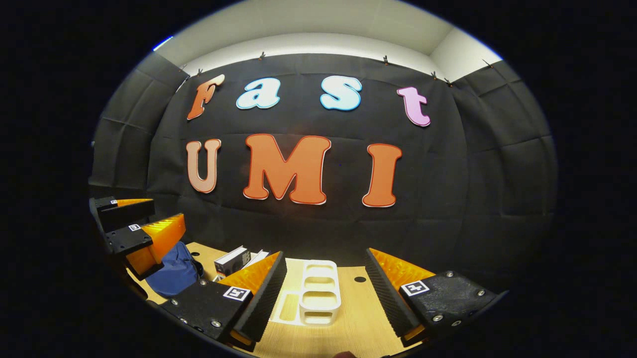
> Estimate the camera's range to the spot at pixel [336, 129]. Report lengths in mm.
648mm
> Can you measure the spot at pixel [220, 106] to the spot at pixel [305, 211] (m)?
0.784m
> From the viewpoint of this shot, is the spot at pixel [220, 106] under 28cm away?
nope
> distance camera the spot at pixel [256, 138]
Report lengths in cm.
65.1cm
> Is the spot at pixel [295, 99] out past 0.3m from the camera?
yep
